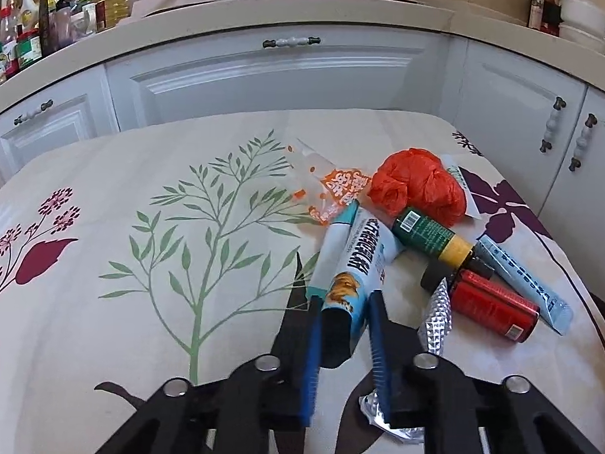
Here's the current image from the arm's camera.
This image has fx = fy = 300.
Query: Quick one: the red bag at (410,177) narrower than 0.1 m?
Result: yes
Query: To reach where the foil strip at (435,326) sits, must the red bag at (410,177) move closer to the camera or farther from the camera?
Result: closer
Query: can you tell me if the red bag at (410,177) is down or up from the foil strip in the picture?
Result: up
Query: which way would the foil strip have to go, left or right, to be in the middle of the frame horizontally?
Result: left
